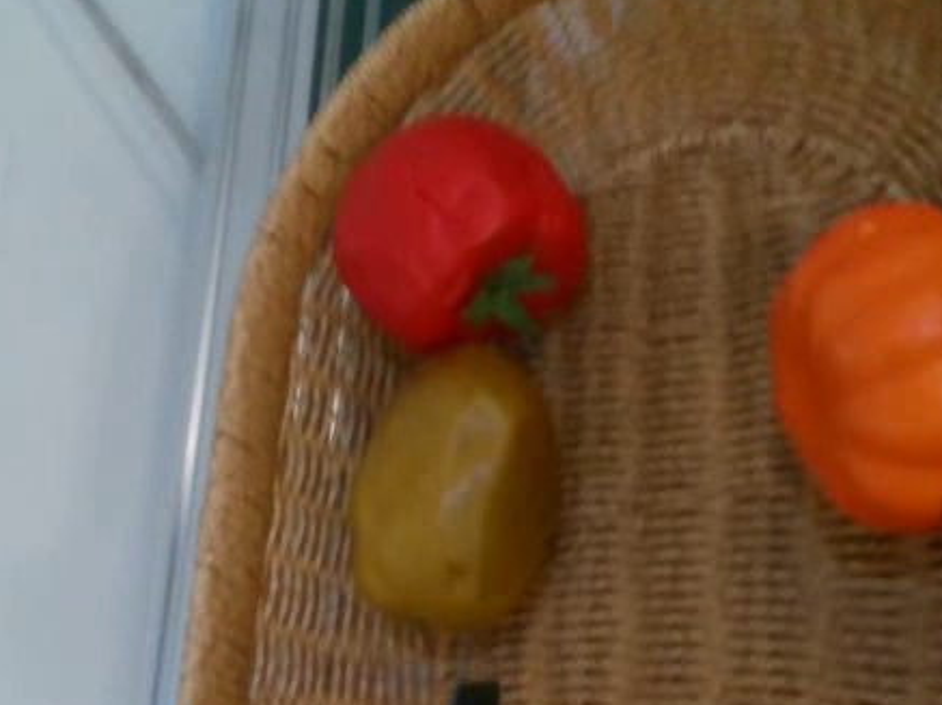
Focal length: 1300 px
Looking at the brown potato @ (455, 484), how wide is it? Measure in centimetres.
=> 6.3 centimetres.
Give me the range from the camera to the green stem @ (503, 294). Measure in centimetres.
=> 42.0 centimetres.
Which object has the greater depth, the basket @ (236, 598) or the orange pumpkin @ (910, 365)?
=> The basket.
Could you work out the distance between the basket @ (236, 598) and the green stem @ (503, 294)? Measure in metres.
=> 0.128 metres.
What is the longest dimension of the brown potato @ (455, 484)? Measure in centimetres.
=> 8.9 centimetres.
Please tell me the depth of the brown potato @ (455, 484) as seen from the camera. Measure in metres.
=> 0.385 metres.
